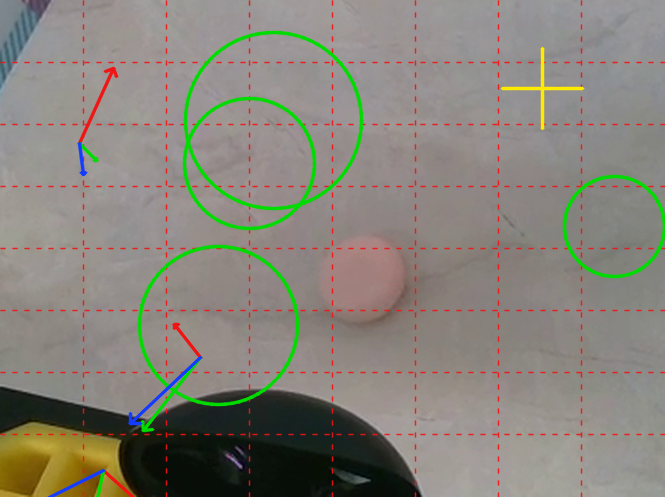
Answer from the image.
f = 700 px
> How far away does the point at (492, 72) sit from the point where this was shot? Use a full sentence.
From the viewpoint of this photo, the point at (492, 72) is 43.5 cm away.
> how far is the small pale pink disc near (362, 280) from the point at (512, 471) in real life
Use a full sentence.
The direct distance between the point at (512, 471) and the small pale pink disc near (362, 280) works out to 12.5 cm.
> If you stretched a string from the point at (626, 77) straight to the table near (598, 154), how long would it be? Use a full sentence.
Between the point at (626, 77) and the table near (598, 154), the distance is 4.9 cm.
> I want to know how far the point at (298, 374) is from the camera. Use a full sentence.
From the lens, the point at (298, 374) is about 39.3 cm away.
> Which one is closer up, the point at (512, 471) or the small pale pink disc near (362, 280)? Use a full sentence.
Looking at the point at (512, 471) and the small pale pink disc near (362, 280), what sits nearer the lens is the point at (512, 471).
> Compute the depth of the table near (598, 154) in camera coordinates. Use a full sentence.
The distance between the lens and the table near (598, 154) is 38.2 cm.
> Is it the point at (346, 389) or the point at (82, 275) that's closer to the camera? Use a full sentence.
Comparing the point at (346, 389) with the point at (82, 275), the nearer to the camera is the point at (346, 389).
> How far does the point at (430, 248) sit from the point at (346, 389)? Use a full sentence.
The straight-line distance between the point at (346, 389) and the point at (430, 248) is 9.1 cm.
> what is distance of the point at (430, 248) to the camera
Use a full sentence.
Seen from the camera, the point at (430, 248) lies at a depth of 39.6 cm.
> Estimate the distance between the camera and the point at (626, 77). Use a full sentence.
The point at (626, 77) lies at roughly 39.6 cm from the camera.
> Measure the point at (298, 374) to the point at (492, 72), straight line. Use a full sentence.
The point at (298, 374) and the point at (492, 72) are 21.5 cm apart.
